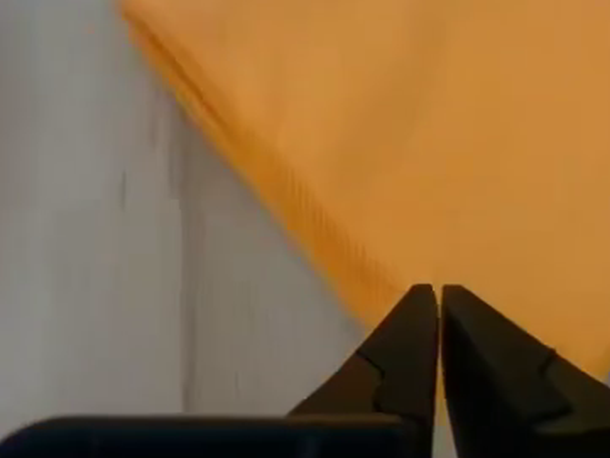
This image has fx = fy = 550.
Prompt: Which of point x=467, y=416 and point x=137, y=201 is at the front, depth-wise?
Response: point x=467, y=416

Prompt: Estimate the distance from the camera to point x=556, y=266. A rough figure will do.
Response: approximately 160 mm

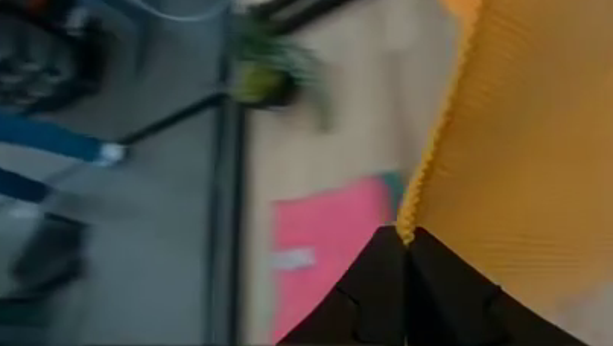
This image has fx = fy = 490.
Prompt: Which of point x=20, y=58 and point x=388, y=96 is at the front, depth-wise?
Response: point x=388, y=96

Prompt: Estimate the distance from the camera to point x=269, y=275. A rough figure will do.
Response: approximately 645 mm

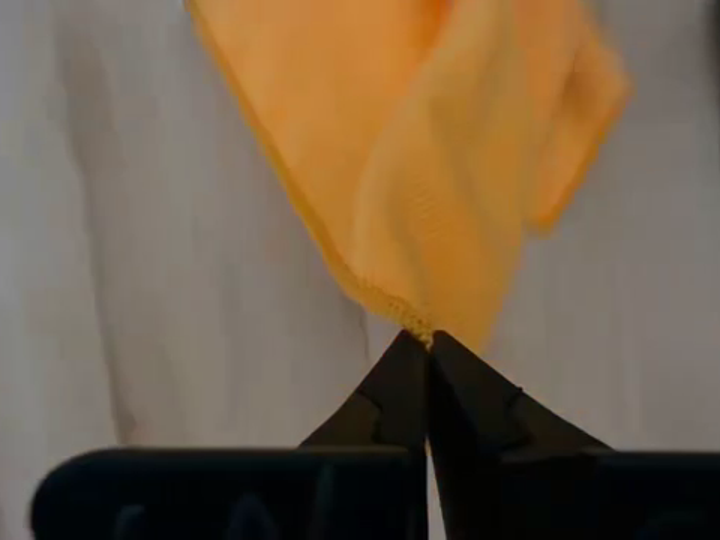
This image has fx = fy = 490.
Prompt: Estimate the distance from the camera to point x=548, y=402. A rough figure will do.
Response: approximately 260 mm

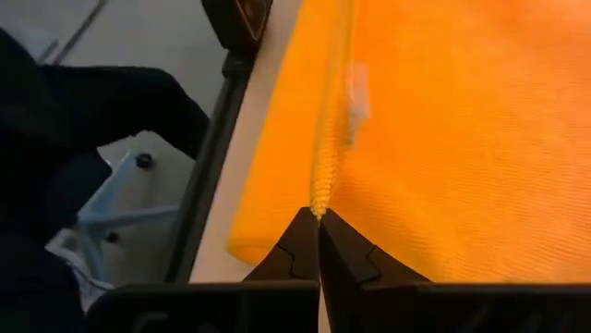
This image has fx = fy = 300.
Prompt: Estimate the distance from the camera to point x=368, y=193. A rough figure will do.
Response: approximately 153 mm

